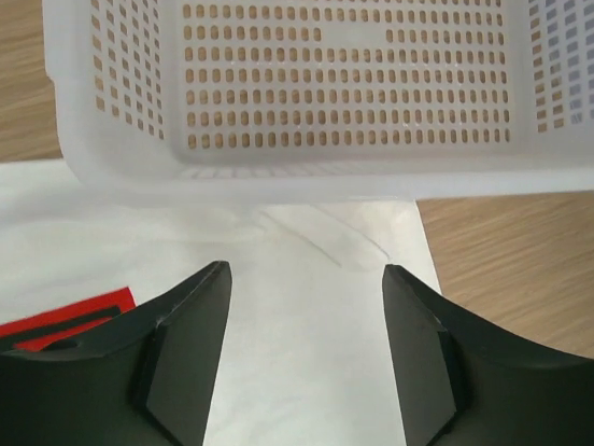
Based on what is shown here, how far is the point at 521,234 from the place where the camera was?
0.337 m

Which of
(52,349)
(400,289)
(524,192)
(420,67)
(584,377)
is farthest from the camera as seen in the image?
(420,67)

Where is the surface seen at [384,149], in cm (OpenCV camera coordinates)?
(6.7, -5.6, 31.9)

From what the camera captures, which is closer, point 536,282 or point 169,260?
point 169,260

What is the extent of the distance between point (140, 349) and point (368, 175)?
0.535 feet

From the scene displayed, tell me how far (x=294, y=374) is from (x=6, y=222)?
0.226 meters

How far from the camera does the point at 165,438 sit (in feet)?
0.280

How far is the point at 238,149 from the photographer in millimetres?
308

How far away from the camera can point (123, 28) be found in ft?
0.790

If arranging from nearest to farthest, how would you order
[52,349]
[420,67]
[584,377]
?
[584,377], [52,349], [420,67]

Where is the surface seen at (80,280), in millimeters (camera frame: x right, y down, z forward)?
(-150, 40, 295)

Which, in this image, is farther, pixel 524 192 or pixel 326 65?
pixel 326 65

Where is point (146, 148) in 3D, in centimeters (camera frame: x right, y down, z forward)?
(-8.9, -4.4, 25.3)

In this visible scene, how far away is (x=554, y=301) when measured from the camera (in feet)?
1.114

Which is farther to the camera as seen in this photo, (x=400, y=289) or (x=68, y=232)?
(x=68, y=232)

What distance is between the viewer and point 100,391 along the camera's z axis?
0.195 ft

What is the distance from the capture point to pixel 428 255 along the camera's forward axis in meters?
0.327

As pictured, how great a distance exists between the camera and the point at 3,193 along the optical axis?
29.1 cm

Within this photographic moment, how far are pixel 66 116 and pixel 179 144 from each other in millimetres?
106

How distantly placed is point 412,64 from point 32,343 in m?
0.340

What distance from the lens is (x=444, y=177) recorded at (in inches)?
8.72

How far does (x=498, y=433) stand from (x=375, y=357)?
0.887ft

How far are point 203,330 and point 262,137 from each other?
21.8cm
